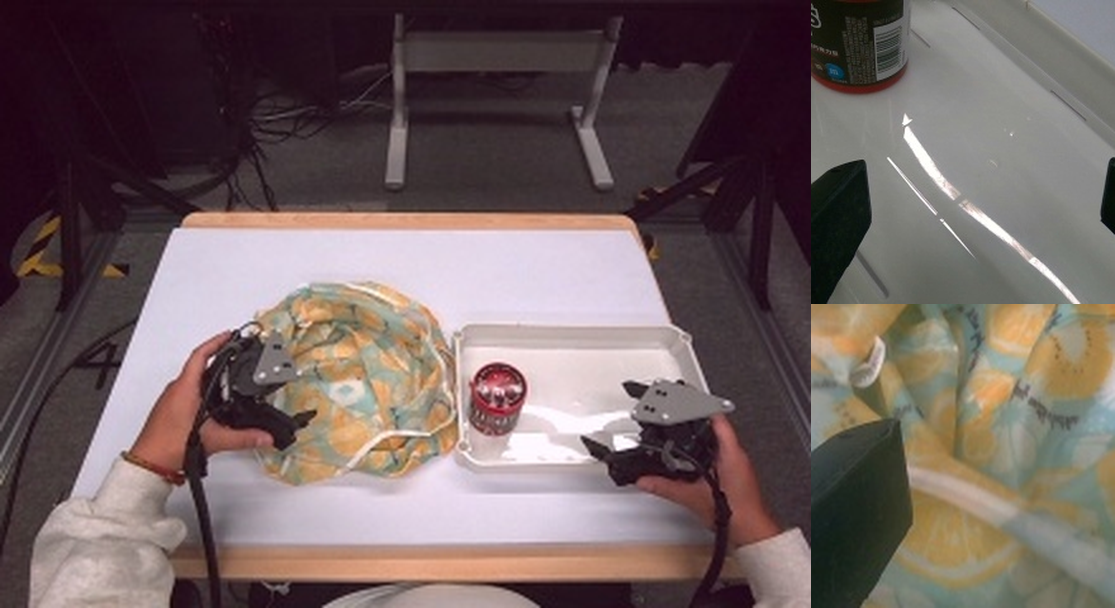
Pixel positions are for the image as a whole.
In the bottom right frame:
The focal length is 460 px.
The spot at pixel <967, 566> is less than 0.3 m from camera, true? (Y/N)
Y
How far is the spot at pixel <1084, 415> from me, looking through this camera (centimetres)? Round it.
I'd estimate 18 cm.
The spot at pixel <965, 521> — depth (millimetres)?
Around 131 mm.
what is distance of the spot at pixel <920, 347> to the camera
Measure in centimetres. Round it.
Roughly 21 cm from the viewpoint.
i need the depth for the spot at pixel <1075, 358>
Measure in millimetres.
Its depth is about 173 mm.
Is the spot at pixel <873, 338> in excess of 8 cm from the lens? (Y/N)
Y
